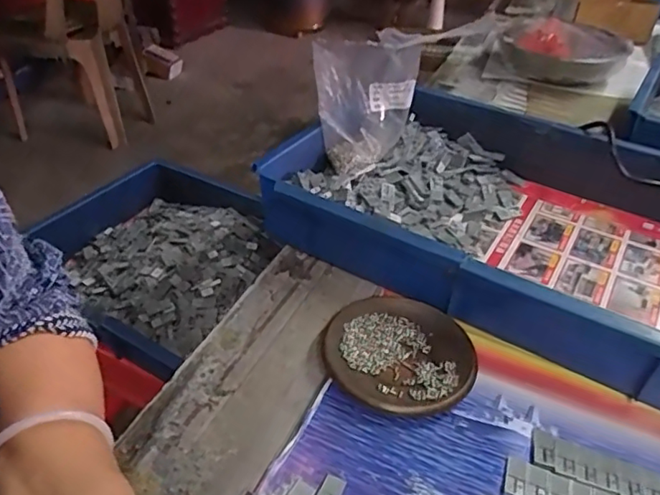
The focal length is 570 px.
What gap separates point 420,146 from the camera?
0.643 m

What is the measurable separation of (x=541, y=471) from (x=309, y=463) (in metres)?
0.153

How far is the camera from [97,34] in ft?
6.426

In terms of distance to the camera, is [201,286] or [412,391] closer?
[412,391]

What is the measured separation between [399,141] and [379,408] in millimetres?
351

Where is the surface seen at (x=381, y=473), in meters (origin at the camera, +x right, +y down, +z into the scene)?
(0.033, 0.148, 0.372)

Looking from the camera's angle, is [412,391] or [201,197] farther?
[201,197]

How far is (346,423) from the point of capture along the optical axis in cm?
40.0

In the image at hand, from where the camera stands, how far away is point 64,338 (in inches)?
13.53

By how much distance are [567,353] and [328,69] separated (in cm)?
34.9

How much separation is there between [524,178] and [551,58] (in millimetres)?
333

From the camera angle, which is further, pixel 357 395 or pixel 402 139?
pixel 402 139

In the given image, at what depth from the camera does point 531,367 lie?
0.449 metres

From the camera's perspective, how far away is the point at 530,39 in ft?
3.059

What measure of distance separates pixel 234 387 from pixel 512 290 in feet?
0.709

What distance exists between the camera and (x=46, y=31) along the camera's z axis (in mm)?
1833

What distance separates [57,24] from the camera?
1.886 metres

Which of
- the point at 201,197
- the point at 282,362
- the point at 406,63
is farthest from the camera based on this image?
the point at 201,197

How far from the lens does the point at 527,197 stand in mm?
648

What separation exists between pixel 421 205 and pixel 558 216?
15.2 cm

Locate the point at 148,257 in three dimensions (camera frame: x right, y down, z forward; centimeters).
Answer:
(-23.0, 1.3, 71.1)

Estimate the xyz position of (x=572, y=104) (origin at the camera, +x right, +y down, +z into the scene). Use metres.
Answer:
(0.387, -0.228, 0.914)

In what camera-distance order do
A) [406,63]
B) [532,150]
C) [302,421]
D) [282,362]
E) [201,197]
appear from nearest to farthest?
[302,421]
[282,362]
[406,63]
[532,150]
[201,197]
